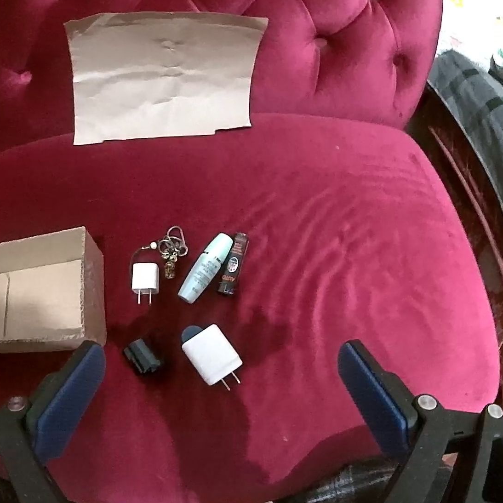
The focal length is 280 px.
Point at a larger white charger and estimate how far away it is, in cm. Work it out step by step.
Pixel: (213, 356)
Edges: (198, 371), (233, 346)
Size in pixels = √((233 - 198)² + (371 - 346)²) = 43 px
Physical size ≈ 4.3 cm
Distance = focal length · physical size / size in pixels = 280 · 4.3 / 43 = 28.0 cm
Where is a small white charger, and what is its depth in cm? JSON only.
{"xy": [145, 277], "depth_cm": 29.9}
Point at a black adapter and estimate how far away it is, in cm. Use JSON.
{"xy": [143, 358], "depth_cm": 25.6}
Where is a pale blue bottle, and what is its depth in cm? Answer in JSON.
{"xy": [206, 273], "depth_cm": 30.7}
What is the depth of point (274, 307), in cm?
31.8
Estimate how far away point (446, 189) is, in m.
0.61
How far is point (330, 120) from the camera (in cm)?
47.6
